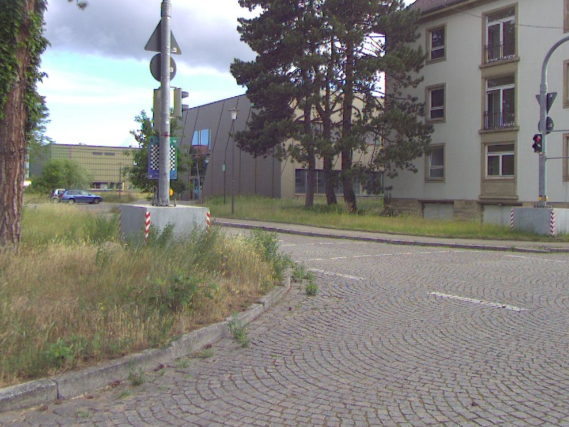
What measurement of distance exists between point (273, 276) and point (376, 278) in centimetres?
195

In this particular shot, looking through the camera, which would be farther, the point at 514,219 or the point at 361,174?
the point at 361,174

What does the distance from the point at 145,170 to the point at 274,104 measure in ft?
97.0

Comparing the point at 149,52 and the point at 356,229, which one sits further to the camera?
the point at 356,229

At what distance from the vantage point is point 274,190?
48759 mm

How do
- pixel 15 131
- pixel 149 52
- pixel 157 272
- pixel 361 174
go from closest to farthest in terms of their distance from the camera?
pixel 157 272, pixel 15 131, pixel 149 52, pixel 361 174

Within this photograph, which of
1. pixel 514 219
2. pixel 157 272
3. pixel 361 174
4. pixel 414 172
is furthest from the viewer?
pixel 414 172

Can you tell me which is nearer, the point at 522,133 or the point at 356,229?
the point at 356,229

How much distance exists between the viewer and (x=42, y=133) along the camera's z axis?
1468 inches

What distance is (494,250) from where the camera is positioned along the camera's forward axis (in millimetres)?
14554

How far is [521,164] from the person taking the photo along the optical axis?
30814mm

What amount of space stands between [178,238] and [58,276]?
7.24 ft

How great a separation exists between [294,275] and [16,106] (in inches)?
213

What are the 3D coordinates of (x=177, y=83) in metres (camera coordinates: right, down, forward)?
(-2.25, -2.60, 11.56)

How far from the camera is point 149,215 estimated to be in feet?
35.0

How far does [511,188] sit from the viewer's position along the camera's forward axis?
31236mm

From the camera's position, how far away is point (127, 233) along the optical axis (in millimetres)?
9770

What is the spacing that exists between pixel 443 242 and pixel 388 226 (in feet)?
12.8

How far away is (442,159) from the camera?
114ft

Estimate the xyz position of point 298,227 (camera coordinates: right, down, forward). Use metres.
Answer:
(0.48, 0.49, 21.79)

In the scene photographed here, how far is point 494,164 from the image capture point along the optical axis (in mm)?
34162

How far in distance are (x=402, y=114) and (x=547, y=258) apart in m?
18.3

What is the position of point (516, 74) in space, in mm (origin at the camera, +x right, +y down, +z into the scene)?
(12064, -7063, 30792)
